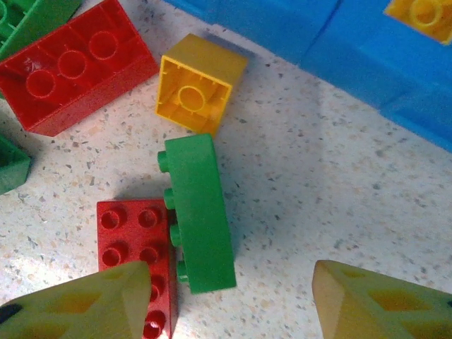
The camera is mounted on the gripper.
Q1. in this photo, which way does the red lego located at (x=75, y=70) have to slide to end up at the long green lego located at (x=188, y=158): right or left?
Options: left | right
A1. right

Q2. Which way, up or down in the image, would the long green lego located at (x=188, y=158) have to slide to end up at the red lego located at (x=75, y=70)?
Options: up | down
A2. up

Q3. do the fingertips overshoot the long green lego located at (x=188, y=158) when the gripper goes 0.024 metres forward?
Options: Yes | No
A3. No

